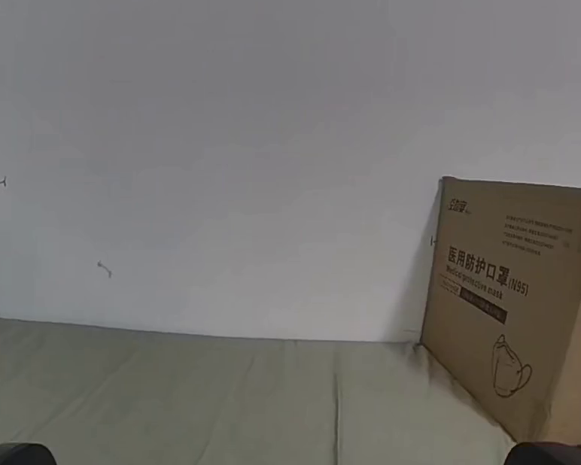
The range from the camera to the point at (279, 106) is 107.6cm.
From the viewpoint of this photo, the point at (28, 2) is 95.0cm away.
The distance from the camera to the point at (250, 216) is 110.6cm.
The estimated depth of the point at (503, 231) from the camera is 86.7cm.
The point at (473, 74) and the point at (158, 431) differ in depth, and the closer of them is the point at (158, 431).
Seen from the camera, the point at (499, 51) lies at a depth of 110.1cm.
